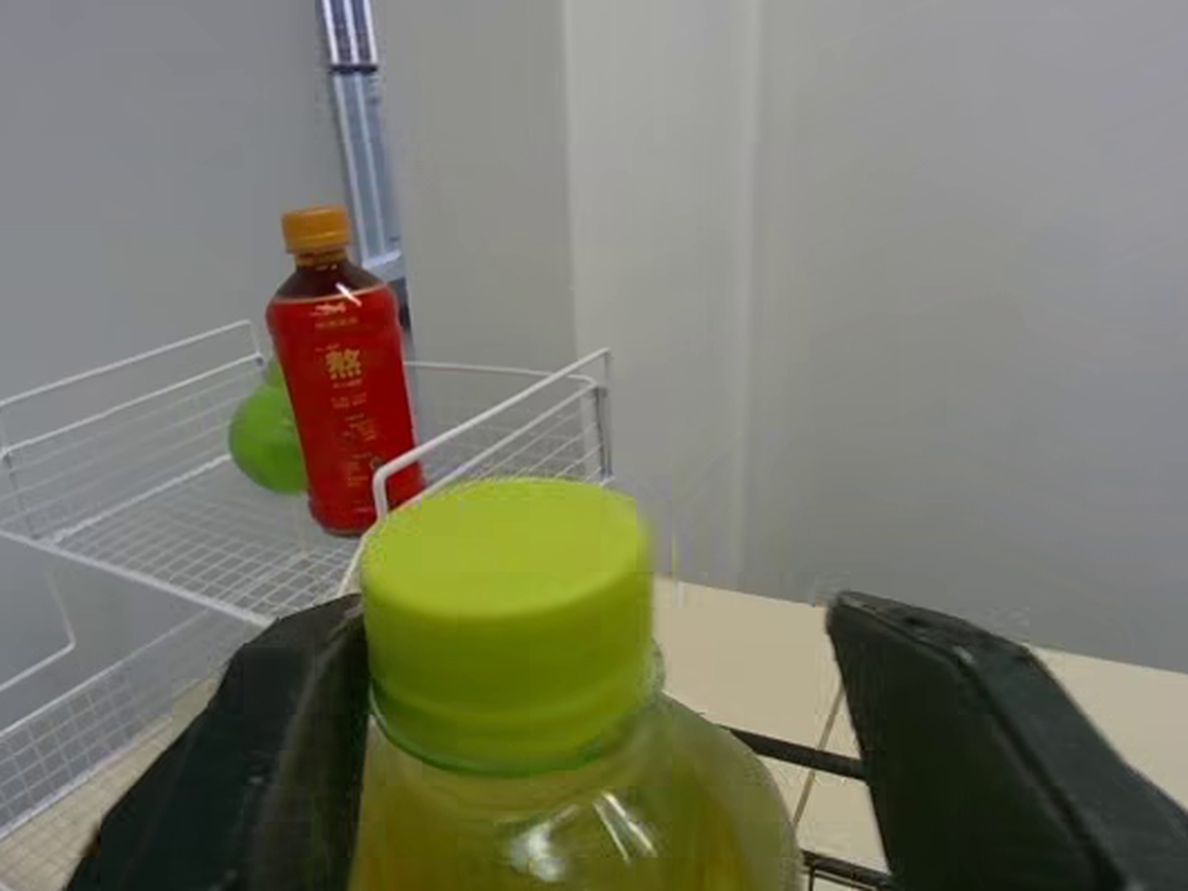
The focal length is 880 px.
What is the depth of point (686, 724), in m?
0.108
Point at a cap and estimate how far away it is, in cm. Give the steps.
Pixel: (508, 590)
Opposite edges: (368, 629), (651, 621)
Apparent size = √((651 − 368)² + (629 − 621)²) = 283 px
Real size ≈ 2.8 cm
Depth = focal length × real size ÷ apparent size = 880 × 2.8 ÷ 283 = 8.7 cm
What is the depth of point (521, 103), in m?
0.674
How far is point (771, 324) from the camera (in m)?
0.888
